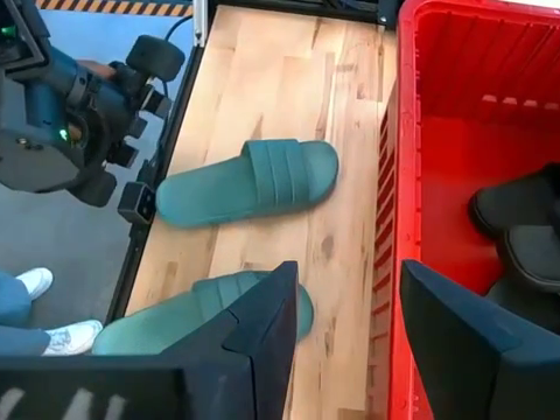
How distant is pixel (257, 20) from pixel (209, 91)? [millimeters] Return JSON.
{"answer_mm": 176}
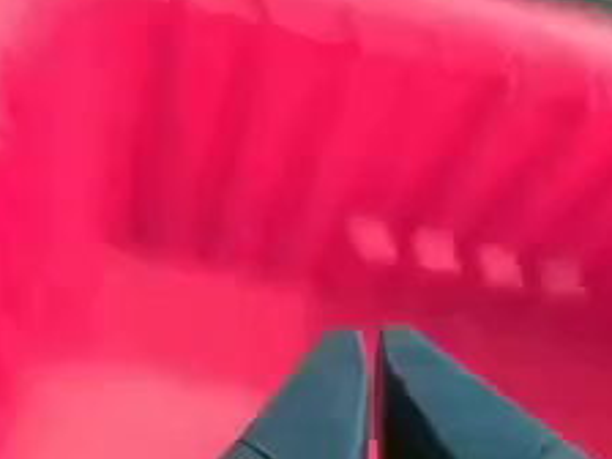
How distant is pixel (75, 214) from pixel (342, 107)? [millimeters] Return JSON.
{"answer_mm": 130}
